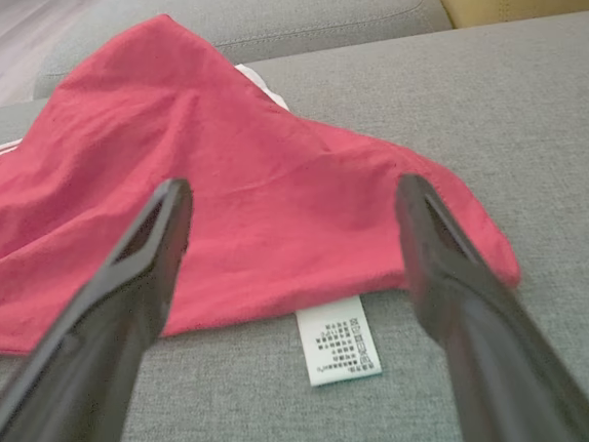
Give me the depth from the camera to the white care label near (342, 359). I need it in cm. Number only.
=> 18.2
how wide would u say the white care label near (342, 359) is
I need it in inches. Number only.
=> 1.0
